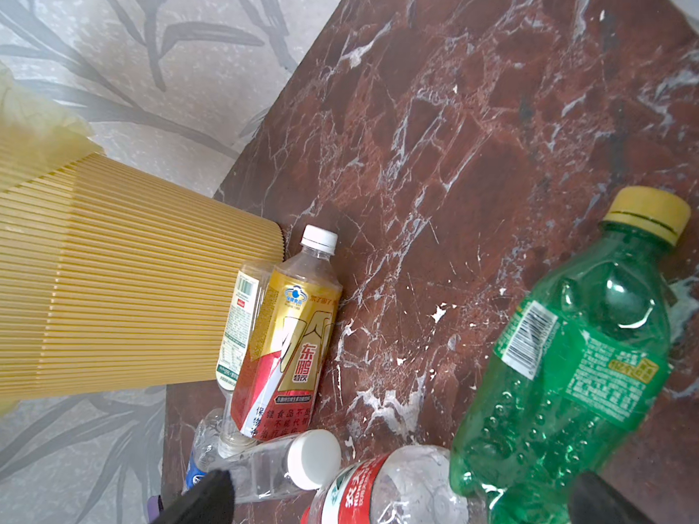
With a left-right mirroring error, which side of the gripper would the yellow cap at (650, 210) show up on in the camera image, right or left?
=> Left.
If something struck the yellow cap at (650, 210) on its left as seen in the photo, would the yellow cap at (650, 210) move toward the middle or the edge of the frame?
=> The edge.
If the hand sits mid-frame, which side of it, right or left, has less room to spare because of the green bottle at (578, 368)?
=> Right.
